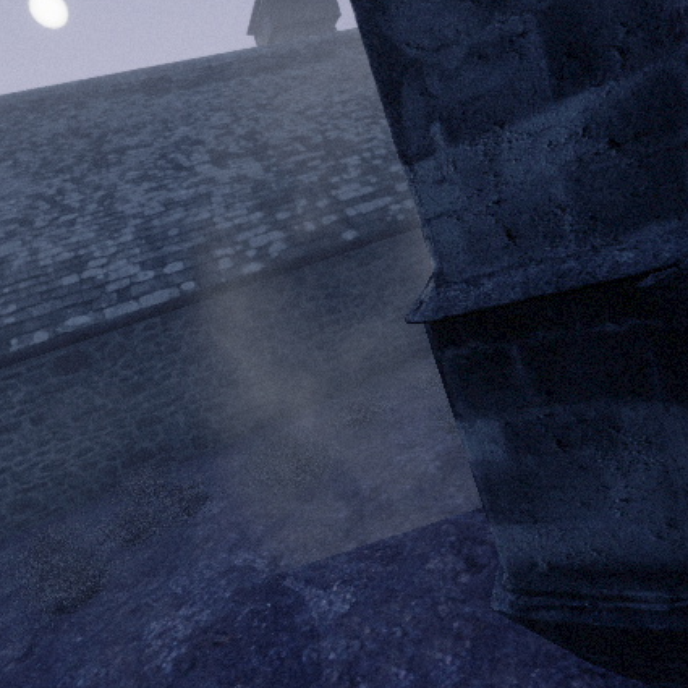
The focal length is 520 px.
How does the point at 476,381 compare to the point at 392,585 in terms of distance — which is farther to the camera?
the point at 392,585

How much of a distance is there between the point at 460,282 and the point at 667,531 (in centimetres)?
182

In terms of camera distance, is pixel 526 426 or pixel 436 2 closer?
pixel 436 2

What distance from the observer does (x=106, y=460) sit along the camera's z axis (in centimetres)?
960

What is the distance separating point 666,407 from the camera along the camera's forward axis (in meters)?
2.52

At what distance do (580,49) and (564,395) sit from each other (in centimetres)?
174

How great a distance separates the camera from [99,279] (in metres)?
9.82

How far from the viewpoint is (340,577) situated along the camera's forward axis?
506 centimetres

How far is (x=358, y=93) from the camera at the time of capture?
14079 millimetres

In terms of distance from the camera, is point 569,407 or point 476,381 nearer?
point 569,407

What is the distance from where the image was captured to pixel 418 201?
290cm

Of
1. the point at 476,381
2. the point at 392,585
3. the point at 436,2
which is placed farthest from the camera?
the point at 392,585

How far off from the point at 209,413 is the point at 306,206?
4615mm

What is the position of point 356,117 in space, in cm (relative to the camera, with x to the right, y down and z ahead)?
(38, -587, 1320)

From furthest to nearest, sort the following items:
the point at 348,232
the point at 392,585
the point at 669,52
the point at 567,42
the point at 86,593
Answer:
1. the point at 348,232
2. the point at 86,593
3. the point at 392,585
4. the point at 567,42
5. the point at 669,52

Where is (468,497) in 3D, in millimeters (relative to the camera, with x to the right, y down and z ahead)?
(1362, 1649, 5548)

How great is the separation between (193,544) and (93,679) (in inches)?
74.2

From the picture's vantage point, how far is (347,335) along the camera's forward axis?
1055cm

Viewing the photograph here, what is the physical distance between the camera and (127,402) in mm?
9577

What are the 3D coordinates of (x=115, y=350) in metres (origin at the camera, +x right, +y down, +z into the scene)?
(-3.94, 0.09, 9.43)

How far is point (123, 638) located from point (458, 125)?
5601 millimetres

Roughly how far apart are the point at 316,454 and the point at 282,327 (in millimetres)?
3194

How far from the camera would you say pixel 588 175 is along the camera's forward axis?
244cm
